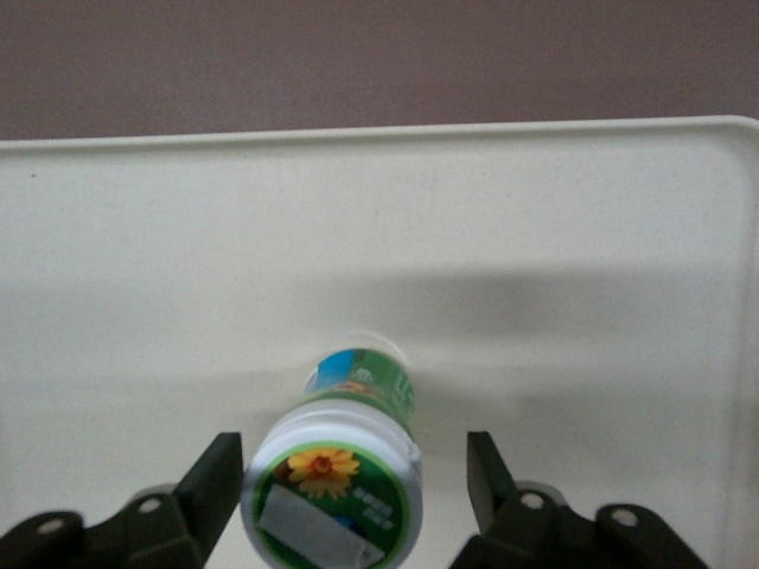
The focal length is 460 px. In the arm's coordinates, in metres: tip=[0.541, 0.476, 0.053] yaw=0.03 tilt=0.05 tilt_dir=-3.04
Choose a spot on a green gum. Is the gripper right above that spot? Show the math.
Green gum: at (340, 480)
Going straight down, the gripper lands at: (356, 442)
Gap right in the picture ≈ -0.001 m
Gap up in the picture ≈ 0.000 m
Picture right, in the arm's axes = (cos(yaw), sin(yaw)) = (cos(0.03), sin(0.03)) = (1.000, 0.030)
Picture up, in the arm's axes = (-sin(yaw), cos(yaw)) = (-0.030, 1.000)
Move = gap right × picture right + gap up × picture up = -0.001 × (1.000, 0.030) + 0.000 × (-0.030, 1.000) = (-0.001, 0.000) m
Goal = tip + move = (0.541, 0.476) + (-0.001, 0.000) = (0.540, 0.476) m
Distance to move = √((-0.001)² + 0.000²) = 0.001 m
Lined up (within 0.02 m)? 0.001 < 0.02, so yes
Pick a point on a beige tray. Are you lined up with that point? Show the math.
Beige tray: at (569, 237)
Going straight down, the gripper lands at: (356, 442)
Gap right in the picture ≈ 0.090 m
Gap up in the picture ≈ 0.065 m
Picture right, in the arm's axes = (cos(yaw), sin(yaw)) = (cos(0.03), sin(0.03)) = (1.000, 0.030)
Picture up, in the arm's axes = (-sin(yaw), cos(yaw)) = (-0.030, 1.000)
Move = gap right × picture right + gap up × picture up = 0.090 × (1.000, 0.030) + 0.065 × (-0.030, 1.000) = (0.088, 0.068) m
Goal = tip + move = (0.541, 0.476) + (0.088, 0.068) = (0.629, 0.544) m
Distance to move = √(0.088² + 0.068²) = 0.111 m
Lined up (within 0.02 m)? 0.111 ≥ 0.02, so no
